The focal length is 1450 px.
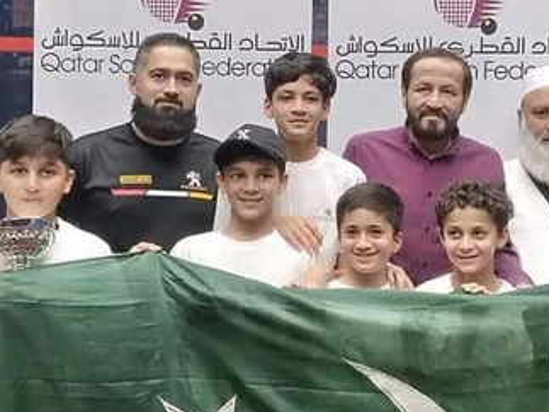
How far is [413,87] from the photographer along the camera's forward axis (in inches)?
186

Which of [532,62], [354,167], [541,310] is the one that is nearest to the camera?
[541,310]

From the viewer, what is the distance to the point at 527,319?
3744 millimetres

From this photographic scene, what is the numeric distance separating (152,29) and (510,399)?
2725mm

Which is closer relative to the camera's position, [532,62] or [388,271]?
[388,271]

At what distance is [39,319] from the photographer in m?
3.78

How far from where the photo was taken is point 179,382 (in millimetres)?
3747

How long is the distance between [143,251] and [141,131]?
92 cm

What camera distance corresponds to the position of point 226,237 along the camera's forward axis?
14.1 ft

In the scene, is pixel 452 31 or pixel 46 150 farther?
pixel 452 31

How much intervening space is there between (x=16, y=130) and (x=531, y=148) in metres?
1.66

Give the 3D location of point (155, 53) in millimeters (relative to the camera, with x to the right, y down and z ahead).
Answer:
(-392, -502, 4833)

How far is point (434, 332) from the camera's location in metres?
3.74

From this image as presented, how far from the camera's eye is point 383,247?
410 centimetres

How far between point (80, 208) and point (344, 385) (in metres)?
1.32

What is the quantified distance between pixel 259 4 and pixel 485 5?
0.91 meters

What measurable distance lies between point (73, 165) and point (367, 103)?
156 cm

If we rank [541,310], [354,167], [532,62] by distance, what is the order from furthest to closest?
[532,62]
[354,167]
[541,310]

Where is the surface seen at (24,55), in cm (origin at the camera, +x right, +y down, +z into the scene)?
(-105, -63, 621)

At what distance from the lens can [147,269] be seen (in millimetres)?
3815

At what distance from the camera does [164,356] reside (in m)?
3.76

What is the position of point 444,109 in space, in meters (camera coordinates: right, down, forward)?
(0.55, -0.31, 4.67)

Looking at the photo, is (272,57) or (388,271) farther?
(272,57)
